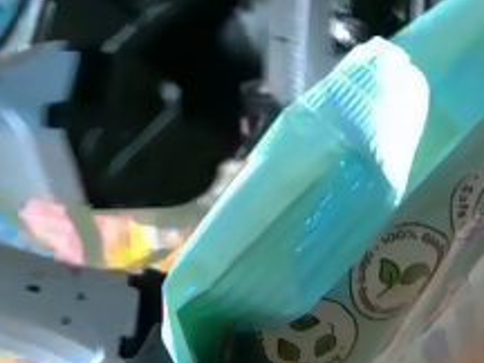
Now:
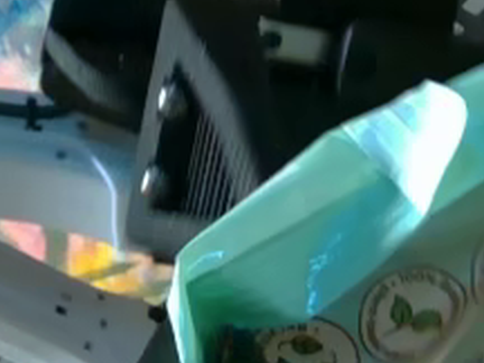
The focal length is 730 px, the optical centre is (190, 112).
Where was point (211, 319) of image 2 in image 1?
on the gripper
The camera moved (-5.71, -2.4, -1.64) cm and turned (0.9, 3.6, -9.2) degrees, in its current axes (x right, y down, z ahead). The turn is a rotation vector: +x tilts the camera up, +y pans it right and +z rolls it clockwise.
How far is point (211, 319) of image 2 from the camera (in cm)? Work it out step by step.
Same point in image 1: it moves with the camera, so can't triangulate
Depth by eye ≈ 8.9 cm
